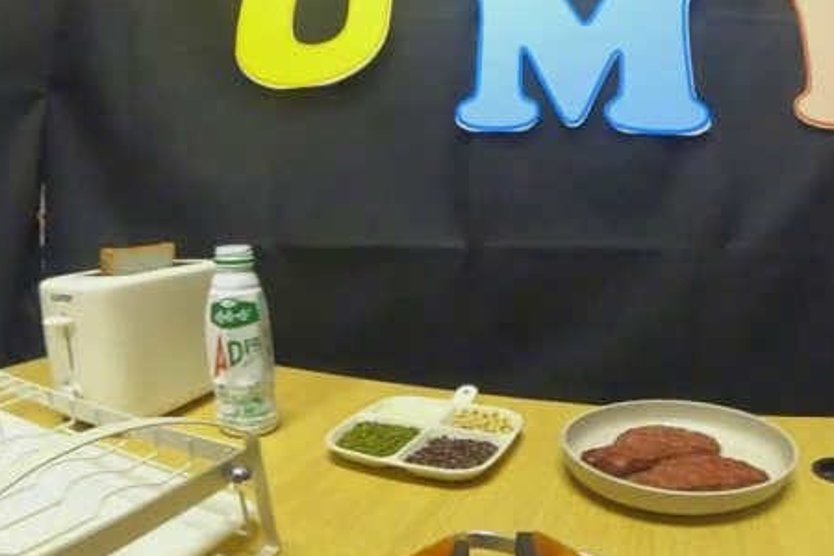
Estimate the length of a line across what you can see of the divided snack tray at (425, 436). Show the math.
True size ≈ 16.8 cm
Opposite edges: (328, 435), (519, 435)
Size in the image = 519 − 328 = 191 px
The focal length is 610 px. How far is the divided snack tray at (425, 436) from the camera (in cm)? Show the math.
Distance from the camera = focal length × true size / size in the image = 610 × 16.8 / 191 = 53.7 cm
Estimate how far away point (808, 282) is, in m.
0.718
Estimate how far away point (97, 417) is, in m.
0.352
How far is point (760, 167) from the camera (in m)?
0.715
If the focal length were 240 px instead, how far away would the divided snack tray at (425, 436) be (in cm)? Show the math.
Distance from the camera = focal length × true size / size in the image = 240 × 16.8 / 191 = 21.1 cm
